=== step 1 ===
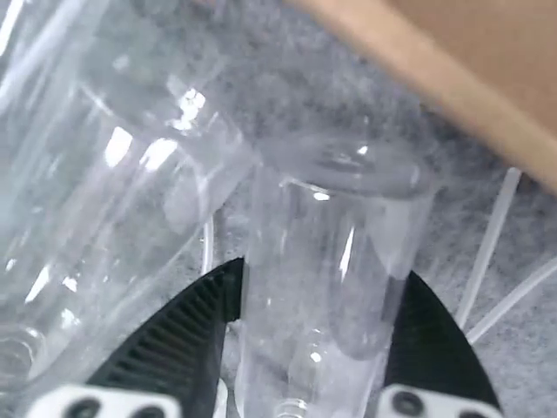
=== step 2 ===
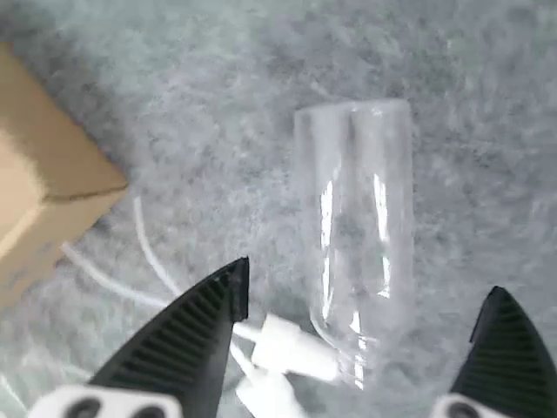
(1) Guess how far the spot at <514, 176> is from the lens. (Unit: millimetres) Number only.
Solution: 157
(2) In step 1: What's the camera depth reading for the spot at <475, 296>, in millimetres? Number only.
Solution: 134
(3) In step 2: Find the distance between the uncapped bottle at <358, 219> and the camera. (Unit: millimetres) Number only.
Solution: 176
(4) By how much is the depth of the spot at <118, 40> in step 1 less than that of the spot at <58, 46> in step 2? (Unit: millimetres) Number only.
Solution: 92
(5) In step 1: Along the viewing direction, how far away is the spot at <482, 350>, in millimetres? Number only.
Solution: 144
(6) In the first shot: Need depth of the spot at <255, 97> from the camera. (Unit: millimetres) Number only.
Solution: 108
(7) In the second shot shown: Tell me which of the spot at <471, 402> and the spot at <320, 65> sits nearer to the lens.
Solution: spot at <471, 402>
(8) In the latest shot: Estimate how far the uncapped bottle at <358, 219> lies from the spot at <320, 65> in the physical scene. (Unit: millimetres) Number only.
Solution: 68
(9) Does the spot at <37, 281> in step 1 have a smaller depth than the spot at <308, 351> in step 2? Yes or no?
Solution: yes
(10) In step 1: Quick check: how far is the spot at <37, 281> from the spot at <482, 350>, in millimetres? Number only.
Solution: 158
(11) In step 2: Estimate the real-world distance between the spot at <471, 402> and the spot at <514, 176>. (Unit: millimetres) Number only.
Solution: 111
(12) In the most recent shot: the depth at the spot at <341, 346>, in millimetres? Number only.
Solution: 188
